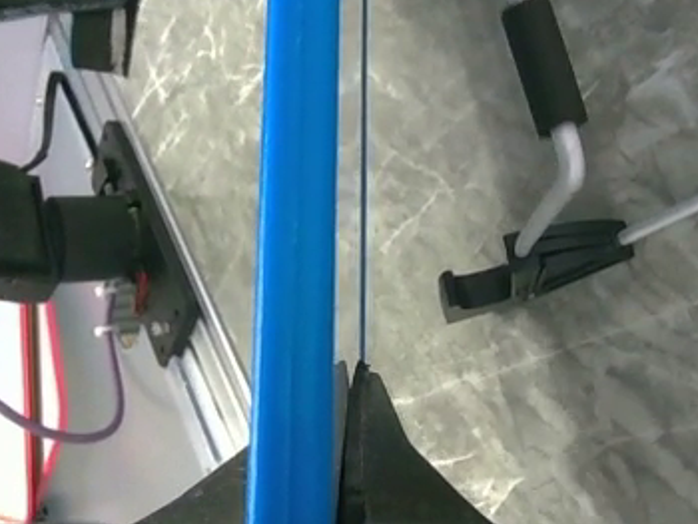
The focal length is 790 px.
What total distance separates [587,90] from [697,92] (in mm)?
40

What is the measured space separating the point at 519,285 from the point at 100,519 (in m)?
0.577

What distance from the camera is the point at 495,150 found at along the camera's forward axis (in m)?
0.296

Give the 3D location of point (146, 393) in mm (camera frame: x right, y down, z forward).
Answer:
(-155, 102, 604)

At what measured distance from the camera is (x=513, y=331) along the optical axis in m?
0.292

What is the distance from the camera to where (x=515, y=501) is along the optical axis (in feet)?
0.967

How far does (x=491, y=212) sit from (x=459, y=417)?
8.6 cm

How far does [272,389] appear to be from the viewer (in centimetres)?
7.1

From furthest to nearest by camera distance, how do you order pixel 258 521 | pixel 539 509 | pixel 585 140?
pixel 539 509
pixel 585 140
pixel 258 521

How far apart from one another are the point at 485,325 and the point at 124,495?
1.507ft

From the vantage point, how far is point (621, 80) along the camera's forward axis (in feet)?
0.818

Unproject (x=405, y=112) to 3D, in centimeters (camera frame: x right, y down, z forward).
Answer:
(2.5, -6.4, 33.8)

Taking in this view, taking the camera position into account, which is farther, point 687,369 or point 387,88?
point 387,88

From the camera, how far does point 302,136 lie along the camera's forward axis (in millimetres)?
76

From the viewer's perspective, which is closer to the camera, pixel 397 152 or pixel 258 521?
pixel 258 521

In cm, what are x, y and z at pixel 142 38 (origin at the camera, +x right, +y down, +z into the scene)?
(-15.0, -16.2, 58.0)

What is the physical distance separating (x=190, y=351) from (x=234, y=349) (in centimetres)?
6.6

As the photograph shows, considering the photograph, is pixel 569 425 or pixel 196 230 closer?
pixel 569 425

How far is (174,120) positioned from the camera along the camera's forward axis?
0.540 metres

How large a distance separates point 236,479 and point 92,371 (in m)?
0.640

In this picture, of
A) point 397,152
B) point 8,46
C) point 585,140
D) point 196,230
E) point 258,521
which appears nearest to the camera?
point 258,521

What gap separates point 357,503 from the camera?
83 millimetres

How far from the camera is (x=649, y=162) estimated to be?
0.242m
